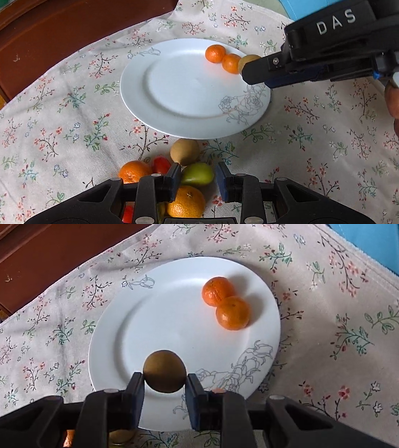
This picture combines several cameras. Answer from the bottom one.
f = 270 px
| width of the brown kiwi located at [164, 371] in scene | 2.4 centimeters |
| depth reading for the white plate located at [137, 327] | 30.5 centimeters |
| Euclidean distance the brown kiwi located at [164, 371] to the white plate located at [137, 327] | 16.5 centimeters |
